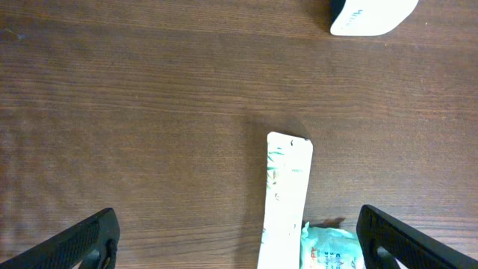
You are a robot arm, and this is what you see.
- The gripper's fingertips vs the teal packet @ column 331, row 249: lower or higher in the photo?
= higher
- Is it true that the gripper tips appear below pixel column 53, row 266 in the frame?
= no
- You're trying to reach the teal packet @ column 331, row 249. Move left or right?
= right
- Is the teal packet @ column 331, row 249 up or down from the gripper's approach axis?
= down
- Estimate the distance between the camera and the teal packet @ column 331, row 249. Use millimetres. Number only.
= 275
